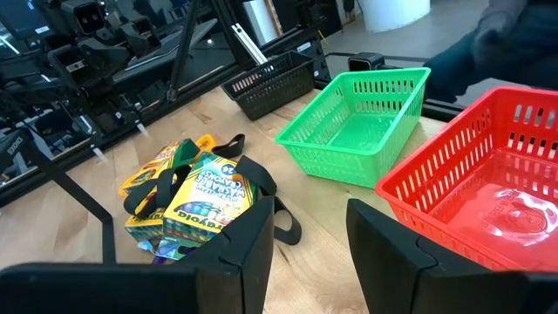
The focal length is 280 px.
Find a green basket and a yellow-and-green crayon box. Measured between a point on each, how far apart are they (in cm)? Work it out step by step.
Green basket: pixel (343, 139), depth ≈ 40.4 cm
Yellow-and-green crayon box: pixel (218, 193), depth ≈ 30.1 cm
Gap in the image plane ≈ 17.0 cm
Depth gap = 40.4 − 30.1 = 10.3 cm
Total distance = √(gap in the image plane² + depth gap²) = √(17.0² + 10.3²) = 19.9 cm
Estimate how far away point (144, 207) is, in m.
0.328
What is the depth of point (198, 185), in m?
0.304
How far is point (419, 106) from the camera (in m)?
0.346
